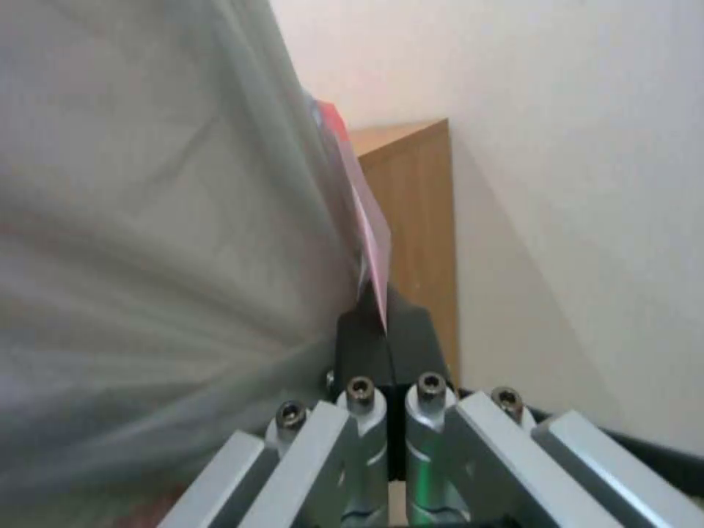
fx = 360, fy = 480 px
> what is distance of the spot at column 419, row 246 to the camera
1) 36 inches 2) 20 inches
2
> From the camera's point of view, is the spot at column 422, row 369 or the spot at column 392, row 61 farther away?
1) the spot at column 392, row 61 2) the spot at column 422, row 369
1
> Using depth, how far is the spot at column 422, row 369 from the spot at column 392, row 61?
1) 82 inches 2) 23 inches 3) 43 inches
2
